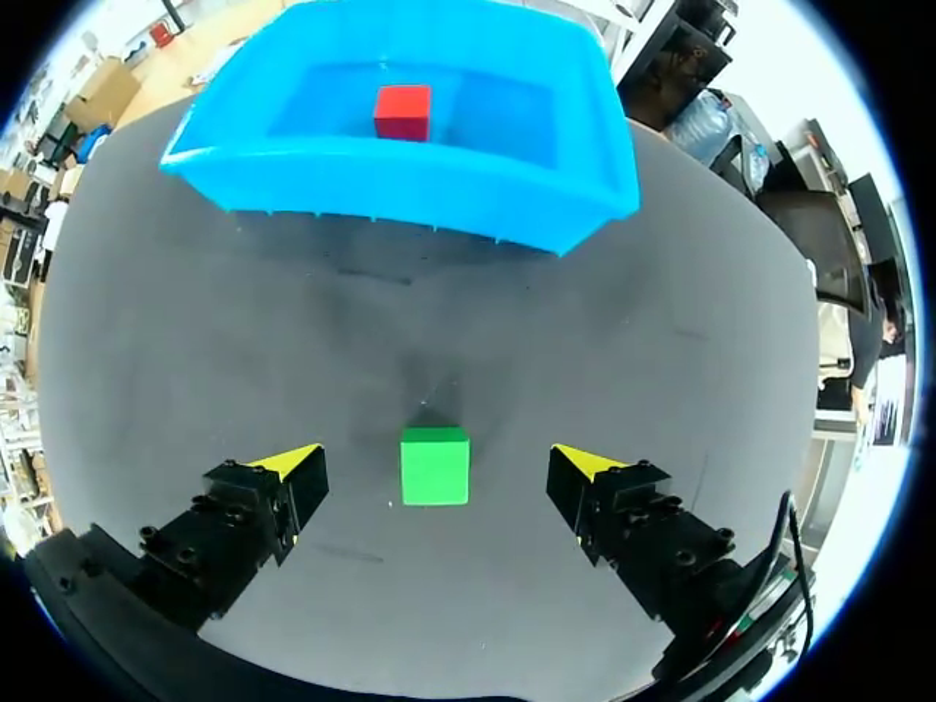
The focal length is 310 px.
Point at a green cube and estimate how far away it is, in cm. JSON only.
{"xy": [435, 462], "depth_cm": 12.0}
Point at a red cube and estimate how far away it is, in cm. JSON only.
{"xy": [402, 111], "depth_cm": 13.0}
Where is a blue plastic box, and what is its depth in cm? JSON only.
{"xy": [397, 182], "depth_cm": 11.4}
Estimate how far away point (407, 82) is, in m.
0.165
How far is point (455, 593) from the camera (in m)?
0.141
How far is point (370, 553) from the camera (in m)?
0.140
